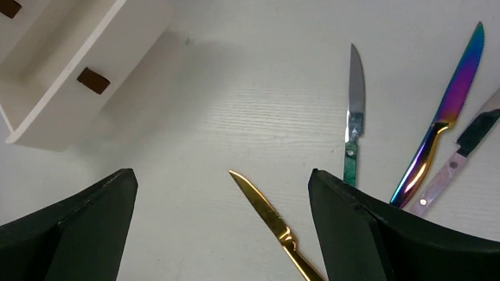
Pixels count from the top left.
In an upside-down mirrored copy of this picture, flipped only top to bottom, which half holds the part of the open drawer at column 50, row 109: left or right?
left
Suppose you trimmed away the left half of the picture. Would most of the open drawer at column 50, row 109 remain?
no
